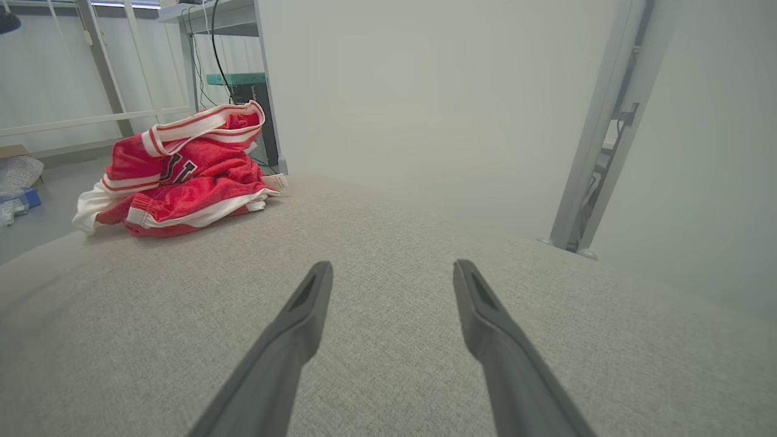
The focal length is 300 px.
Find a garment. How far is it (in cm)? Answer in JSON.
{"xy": [176, 172], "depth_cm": 35.1}
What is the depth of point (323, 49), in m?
0.80
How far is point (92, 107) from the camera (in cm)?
200.3
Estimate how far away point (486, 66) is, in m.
0.55
